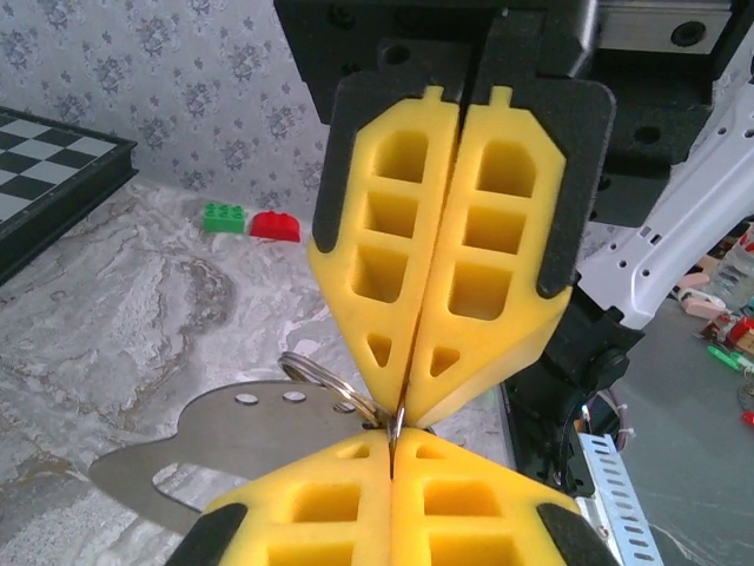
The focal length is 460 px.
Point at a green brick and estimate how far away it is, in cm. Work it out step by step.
Position in the image: (220, 217)
Edge pixels: (204, 217), (245, 219)
Apparent size = √((245 − 204)² + (219 − 217)²) = 41 px
Actual size ≈ 4.8 cm
Depth = focal length × actual size ÷ apparent size = 460 × 4.8 ÷ 41 = 53.9 cm
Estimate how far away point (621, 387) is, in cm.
54.5
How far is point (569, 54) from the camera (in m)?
0.085
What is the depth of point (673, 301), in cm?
74.8
